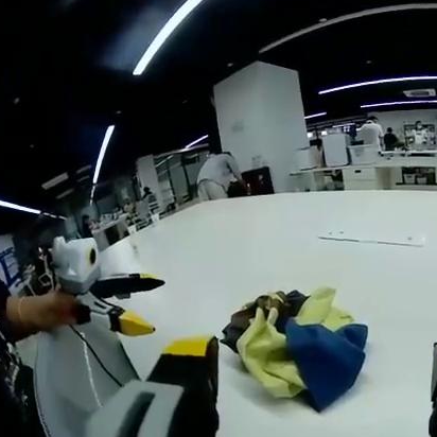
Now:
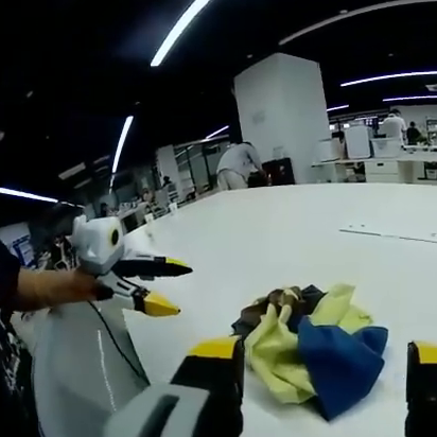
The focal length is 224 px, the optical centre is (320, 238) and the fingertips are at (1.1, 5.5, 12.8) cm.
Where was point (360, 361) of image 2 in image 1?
[343, 355]
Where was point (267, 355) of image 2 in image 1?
[260, 354]
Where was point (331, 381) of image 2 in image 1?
[319, 375]
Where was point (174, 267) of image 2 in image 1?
[148, 282]
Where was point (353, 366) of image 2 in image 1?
[338, 360]
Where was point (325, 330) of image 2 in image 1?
[310, 330]
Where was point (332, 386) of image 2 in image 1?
[320, 380]
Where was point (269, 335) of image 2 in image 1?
[260, 336]
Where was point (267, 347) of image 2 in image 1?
[259, 347]
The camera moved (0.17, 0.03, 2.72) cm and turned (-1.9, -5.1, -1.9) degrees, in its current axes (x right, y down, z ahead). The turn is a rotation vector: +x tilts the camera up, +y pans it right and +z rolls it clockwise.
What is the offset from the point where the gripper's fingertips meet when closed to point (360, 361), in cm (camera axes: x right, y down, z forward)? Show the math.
In image 1: (343, 355)
Lens distortion: too large to triangulate
Depth ≈ 19.8 cm
Right of the camera ≈ 3.9 cm
Down from the camera ≈ 12.3 cm
From the fingertips = (right, down, depth) - fingertips = (3.9, 12.3, 19.8) - (1.1, 5.5, 12.8) = (2.8, 6.8, 7.0) cm
Between the fingers? no
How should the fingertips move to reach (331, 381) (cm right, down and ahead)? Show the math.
In image 1: (319, 375)
Lens distortion: too large to triangulate
Depth ≈ 19.1 cm
Right of the camera ≈ 1.0 cm
Down from the camera ≈ 14.3 cm
From the fingertips = (right, down, depth) - fingertips = (1.0, 14.3, 19.1) - (1.1, 5.5, 12.8) = (-0.1, 8.8, 6.3) cm
Between the fingers? no
